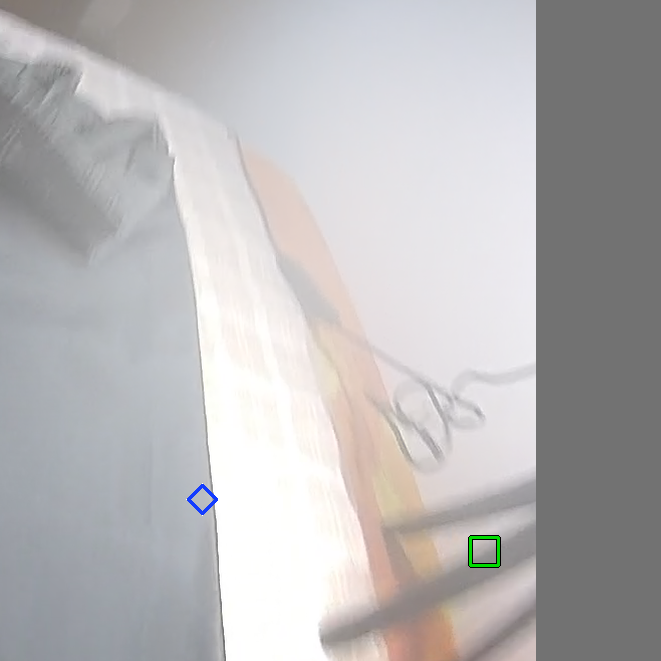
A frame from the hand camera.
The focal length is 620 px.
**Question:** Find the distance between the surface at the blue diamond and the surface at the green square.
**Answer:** 12.3 cm

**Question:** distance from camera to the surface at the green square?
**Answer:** 24.0 cm

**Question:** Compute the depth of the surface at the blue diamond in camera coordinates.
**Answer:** 23.7 cm

